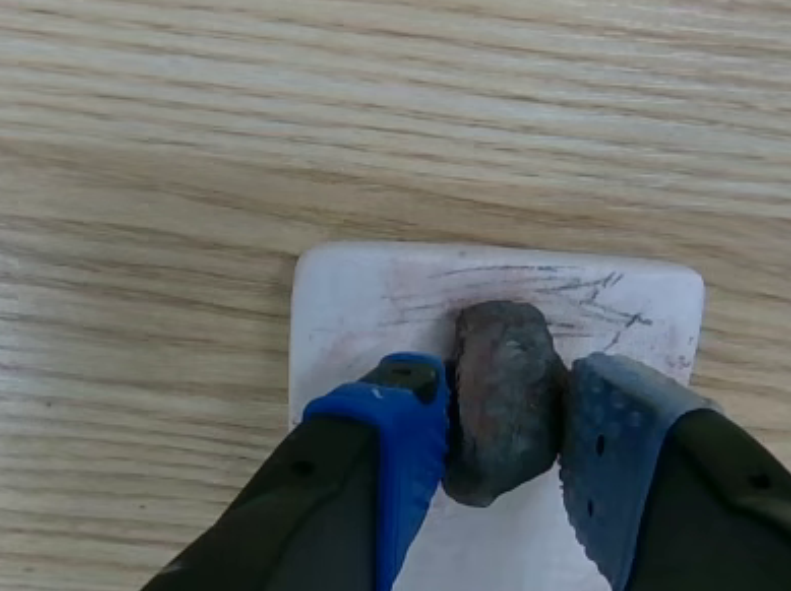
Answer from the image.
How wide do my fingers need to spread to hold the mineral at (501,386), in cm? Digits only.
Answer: 2
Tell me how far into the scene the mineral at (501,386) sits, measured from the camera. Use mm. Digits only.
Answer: 131
